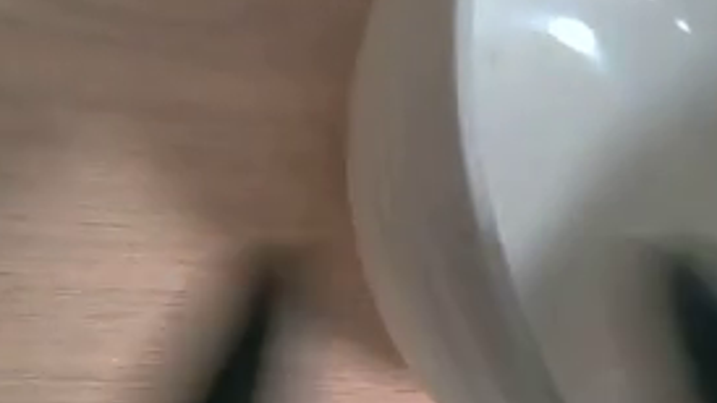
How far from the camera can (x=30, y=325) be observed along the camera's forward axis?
137 mm

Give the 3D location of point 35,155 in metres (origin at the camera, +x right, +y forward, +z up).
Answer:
(-0.052, 0.144, 0.007)

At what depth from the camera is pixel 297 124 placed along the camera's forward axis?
0.173 m

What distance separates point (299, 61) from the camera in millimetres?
177

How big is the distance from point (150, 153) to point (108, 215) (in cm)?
1.4

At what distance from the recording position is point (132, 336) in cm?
14.5

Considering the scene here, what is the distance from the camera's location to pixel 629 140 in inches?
8.33

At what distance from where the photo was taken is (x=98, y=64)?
0.154m

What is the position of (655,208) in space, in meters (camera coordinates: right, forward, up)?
(0.074, 0.210, -0.002)

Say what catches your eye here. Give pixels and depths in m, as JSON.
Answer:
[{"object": "bowl", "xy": [679, 166], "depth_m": 0.208}]

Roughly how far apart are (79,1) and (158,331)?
0.191 feet

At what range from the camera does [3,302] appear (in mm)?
136

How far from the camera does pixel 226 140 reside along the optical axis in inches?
6.46
